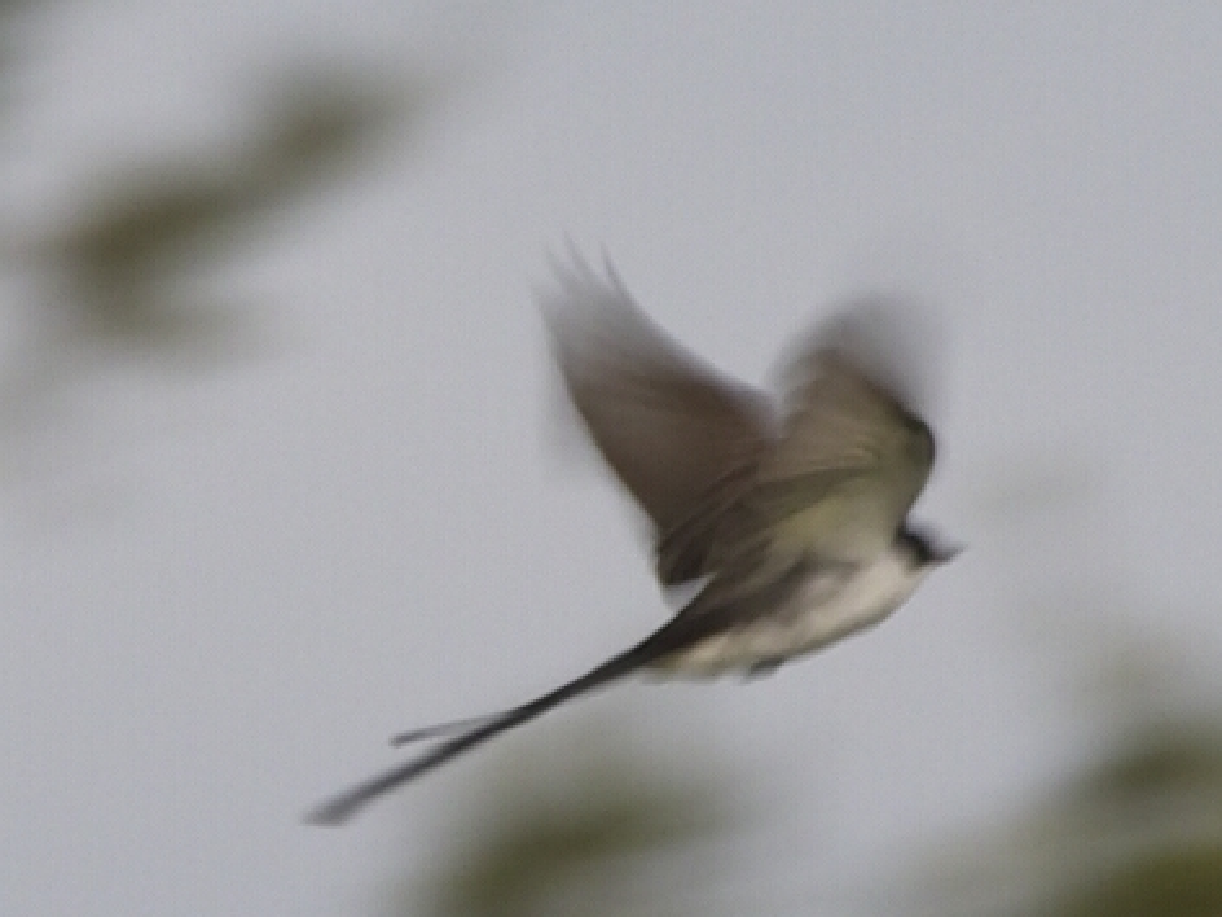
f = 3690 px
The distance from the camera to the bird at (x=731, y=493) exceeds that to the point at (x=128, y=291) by fifty centimetres.
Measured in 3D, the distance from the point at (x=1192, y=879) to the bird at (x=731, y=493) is eighty-two centimetres.
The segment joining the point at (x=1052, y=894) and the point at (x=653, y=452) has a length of eighty-one centimetres.
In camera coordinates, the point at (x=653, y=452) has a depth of one hundred sixty-two centimetres.
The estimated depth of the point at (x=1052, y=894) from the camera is eighty-two centimetres.
